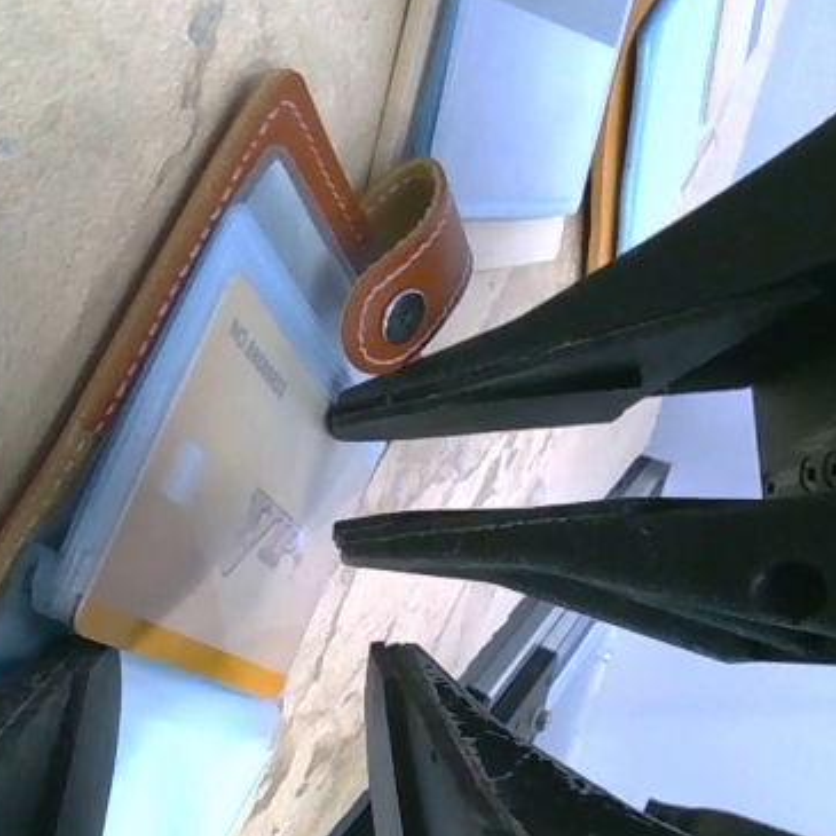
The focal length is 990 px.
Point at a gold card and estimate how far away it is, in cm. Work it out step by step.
Pixel: (218, 562)
Endpoints: (173, 665), (301, 359)
Size in the image = √((301 − 173)² + (665 − 359)²) = 332 px
Real size ≈ 5.5 cm
Depth = focal length × real size ÷ size in the image = 990 × 5.5 ÷ 332 = 16.4 cm
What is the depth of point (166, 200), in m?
0.133
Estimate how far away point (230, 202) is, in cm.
13.4
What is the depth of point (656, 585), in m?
0.136
